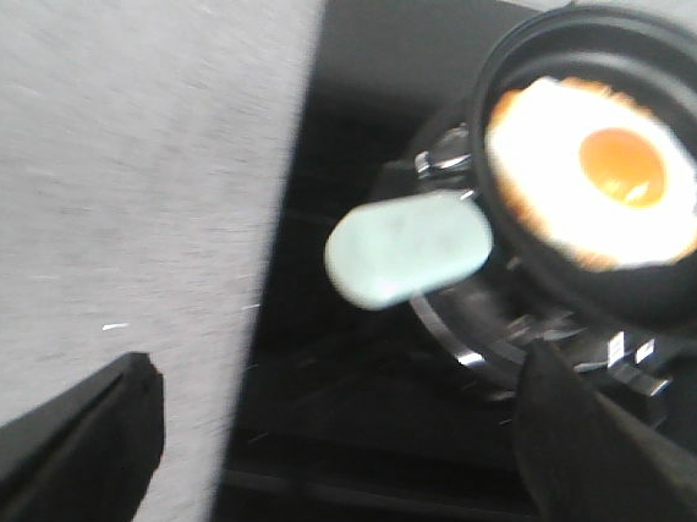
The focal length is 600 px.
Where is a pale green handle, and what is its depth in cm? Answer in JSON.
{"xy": [407, 253], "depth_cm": 19.2}
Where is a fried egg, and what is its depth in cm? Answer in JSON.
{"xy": [594, 170], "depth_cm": 27.6}
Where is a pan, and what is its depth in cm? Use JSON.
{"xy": [648, 287], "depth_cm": 26.7}
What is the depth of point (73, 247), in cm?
28.2
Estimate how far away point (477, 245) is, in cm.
21.6
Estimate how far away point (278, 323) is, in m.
0.289
